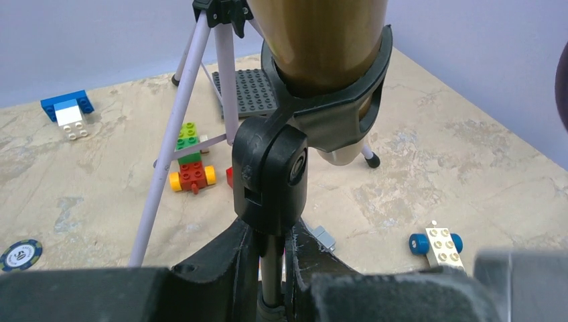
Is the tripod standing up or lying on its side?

Standing up

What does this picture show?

A close view of a black gripper and a black clamp-like part with a gold-coloured round object, in front of a pale-legged tripod and colourful toy bricks on a light wood-look surface.

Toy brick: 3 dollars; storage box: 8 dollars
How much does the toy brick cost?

The toy brick costs 3 dollars.

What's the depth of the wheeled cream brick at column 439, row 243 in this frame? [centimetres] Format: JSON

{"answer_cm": 36.6}

